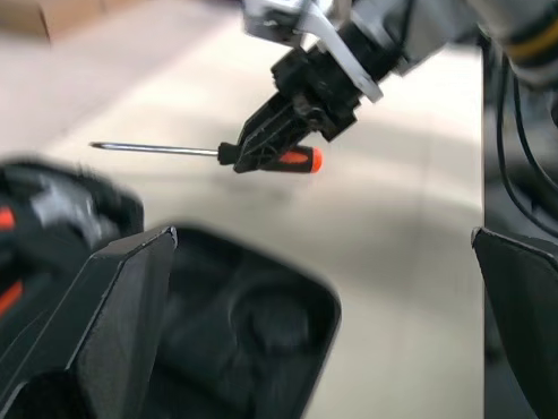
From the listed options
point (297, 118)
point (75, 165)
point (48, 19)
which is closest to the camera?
point (297, 118)

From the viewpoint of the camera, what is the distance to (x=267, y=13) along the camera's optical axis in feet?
0.885

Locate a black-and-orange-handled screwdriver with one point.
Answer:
[211, 152]

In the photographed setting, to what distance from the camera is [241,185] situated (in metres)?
0.377

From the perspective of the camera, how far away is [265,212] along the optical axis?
1.155ft

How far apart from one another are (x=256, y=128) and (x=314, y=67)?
64mm

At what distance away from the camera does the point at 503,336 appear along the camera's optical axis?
3.49 inches

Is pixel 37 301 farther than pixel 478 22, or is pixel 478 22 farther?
pixel 478 22

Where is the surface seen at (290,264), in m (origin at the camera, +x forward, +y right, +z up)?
(0.277, 0.007, -0.035)

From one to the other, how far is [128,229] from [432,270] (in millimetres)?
216

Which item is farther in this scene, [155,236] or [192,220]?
[192,220]

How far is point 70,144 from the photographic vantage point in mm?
410

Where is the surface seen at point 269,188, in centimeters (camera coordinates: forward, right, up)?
(37.6, -0.7, 1.7)

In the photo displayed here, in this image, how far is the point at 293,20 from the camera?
10.95 inches

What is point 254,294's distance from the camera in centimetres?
26.8

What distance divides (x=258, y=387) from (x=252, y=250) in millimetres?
92

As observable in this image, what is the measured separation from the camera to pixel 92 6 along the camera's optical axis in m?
0.650

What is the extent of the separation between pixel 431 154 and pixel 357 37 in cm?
19.8
